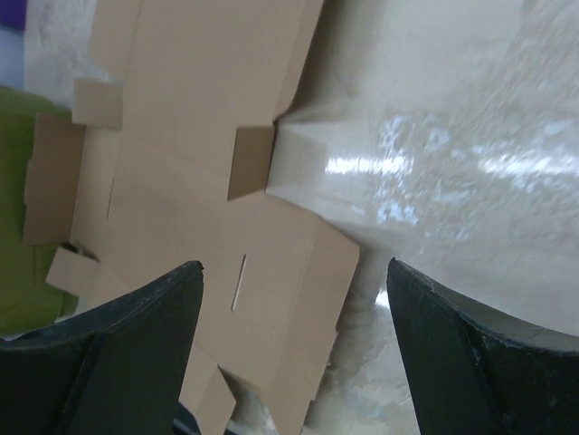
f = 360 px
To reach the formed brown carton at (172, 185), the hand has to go left.
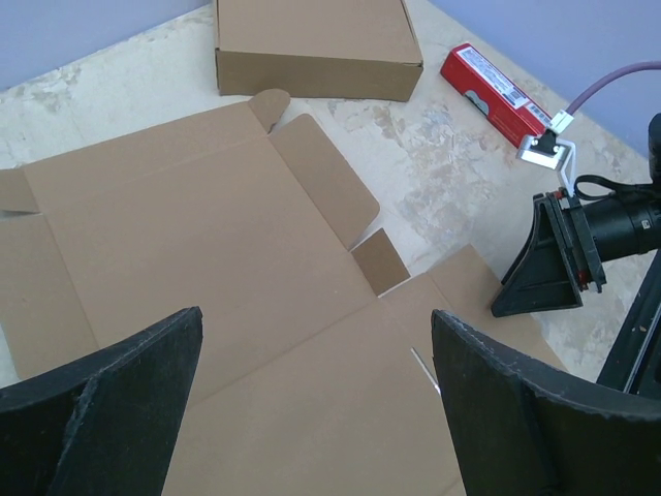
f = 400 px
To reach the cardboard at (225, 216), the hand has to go left.
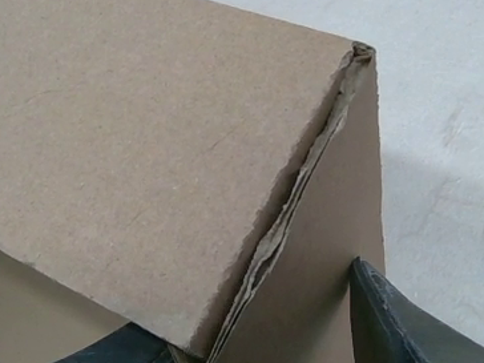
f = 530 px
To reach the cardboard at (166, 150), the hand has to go left.
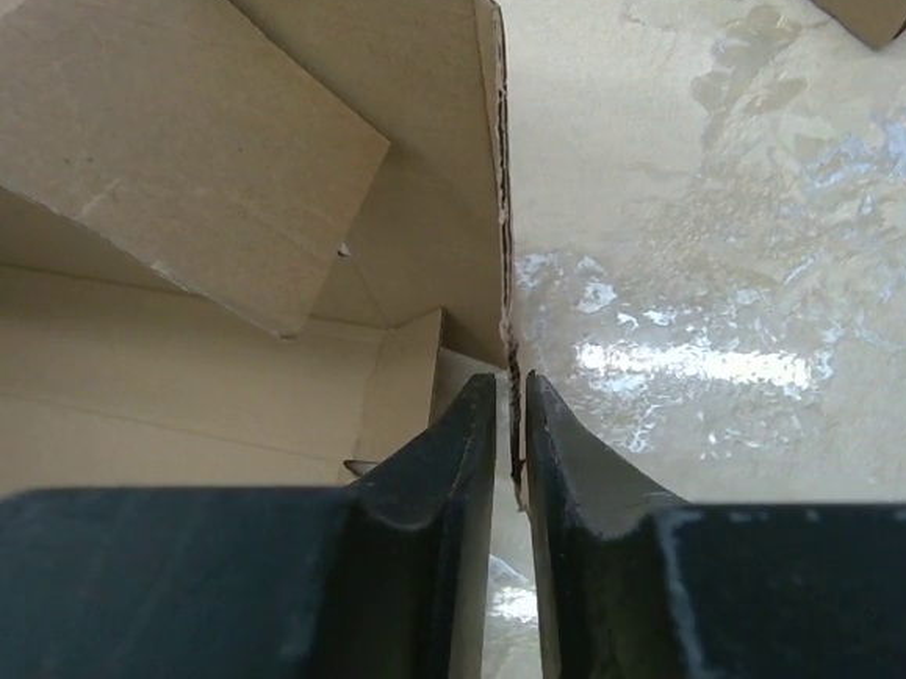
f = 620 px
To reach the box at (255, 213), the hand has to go left.
